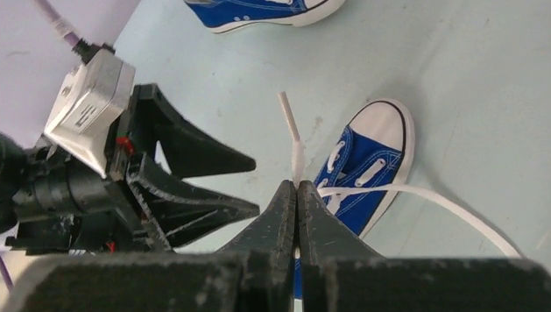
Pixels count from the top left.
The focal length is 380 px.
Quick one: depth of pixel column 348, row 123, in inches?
18.9 in, roughly.
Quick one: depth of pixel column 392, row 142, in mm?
The depth is 408 mm.
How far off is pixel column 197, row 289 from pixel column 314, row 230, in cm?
Looks like 6.2 cm.
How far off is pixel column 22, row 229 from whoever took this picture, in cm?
49.0 cm, roughly.
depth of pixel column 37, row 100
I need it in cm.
76.7 cm from the camera.
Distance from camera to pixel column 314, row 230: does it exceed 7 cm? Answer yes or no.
Yes.
